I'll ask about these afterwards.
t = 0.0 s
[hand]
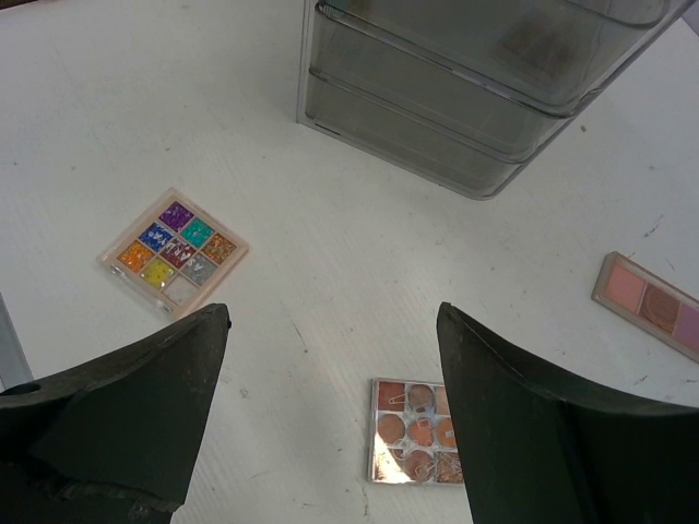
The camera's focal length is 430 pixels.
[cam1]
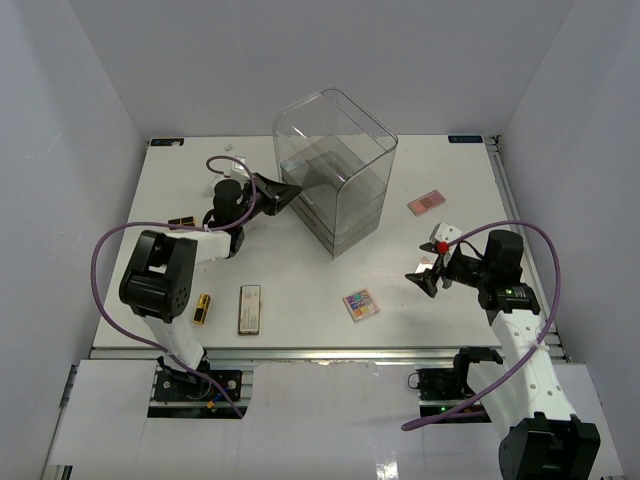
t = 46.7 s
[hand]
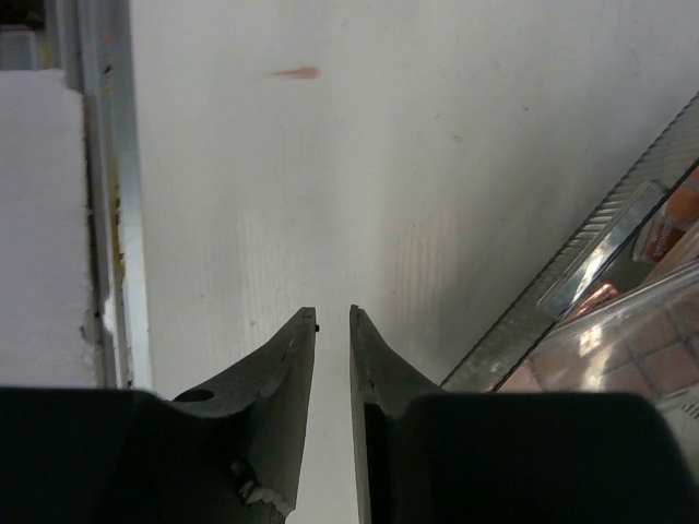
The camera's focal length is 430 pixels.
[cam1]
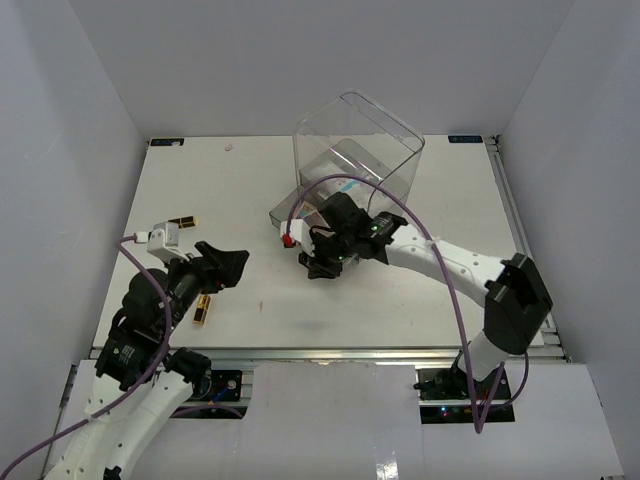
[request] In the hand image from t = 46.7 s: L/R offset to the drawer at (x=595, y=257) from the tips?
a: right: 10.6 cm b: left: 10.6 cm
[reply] a
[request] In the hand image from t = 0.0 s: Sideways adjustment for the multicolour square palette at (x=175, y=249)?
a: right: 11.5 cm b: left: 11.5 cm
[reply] b
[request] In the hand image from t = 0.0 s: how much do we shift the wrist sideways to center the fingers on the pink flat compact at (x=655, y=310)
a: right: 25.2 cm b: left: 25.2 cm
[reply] a
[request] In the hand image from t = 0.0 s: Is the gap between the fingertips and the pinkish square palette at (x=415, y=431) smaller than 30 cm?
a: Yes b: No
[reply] a
